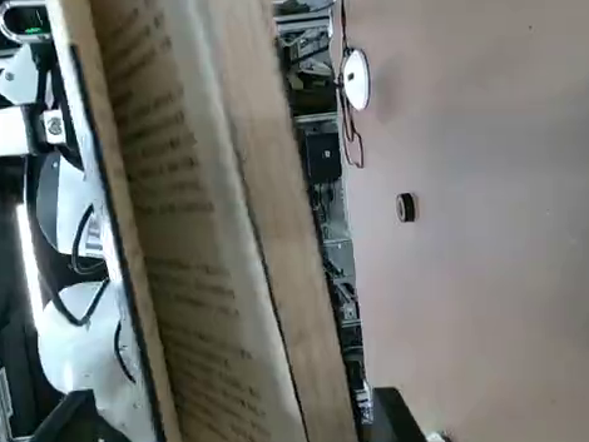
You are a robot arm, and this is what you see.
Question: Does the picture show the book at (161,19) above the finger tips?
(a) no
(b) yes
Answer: b

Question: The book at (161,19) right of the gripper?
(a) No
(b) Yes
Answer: a

